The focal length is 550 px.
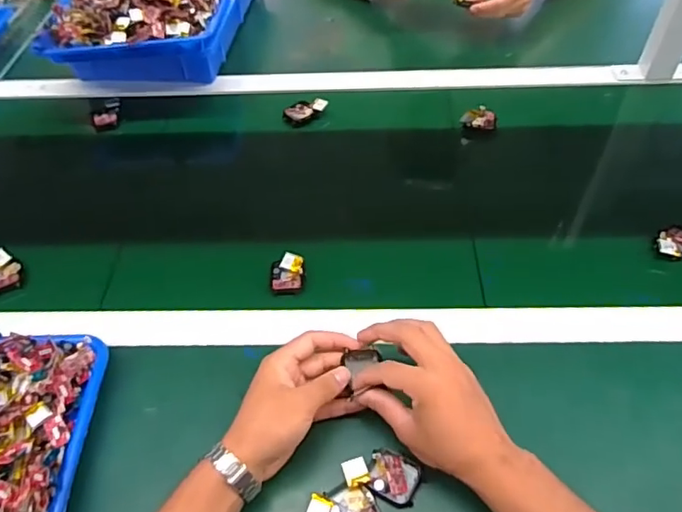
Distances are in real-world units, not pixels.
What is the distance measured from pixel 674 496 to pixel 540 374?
13.7 centimetres

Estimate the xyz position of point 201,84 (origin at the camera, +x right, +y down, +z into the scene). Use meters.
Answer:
(-0.207, -0.254, 0.829)

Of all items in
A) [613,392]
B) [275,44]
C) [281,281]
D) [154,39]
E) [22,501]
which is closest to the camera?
[22,501]

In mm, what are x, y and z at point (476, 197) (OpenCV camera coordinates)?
(308, -129, 1231)

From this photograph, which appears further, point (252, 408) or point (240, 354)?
point (240, 354)

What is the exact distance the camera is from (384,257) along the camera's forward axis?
61.6 cm

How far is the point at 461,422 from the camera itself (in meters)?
0.401

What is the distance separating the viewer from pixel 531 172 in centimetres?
116.5

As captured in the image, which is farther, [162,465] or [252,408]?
[162,465]

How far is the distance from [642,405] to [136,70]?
745 millimetres

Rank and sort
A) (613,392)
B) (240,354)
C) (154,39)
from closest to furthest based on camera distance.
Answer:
(613,392) < (240,354) < (154,39)

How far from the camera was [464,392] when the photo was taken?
1.343 feet

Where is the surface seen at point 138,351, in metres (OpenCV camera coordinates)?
(-0.192, 0.092, 0.521)

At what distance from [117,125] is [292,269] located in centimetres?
37.7

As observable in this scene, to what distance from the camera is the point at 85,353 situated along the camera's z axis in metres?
0.504

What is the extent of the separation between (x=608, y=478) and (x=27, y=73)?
1.001 meters

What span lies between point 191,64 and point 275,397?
1.822ft

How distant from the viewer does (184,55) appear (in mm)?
759

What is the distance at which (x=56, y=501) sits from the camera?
430mm

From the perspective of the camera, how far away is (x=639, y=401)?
1.536 feet

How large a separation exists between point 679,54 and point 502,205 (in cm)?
50.7

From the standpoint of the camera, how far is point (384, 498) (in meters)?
0.437

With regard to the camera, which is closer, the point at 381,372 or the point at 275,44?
the point at 381,372
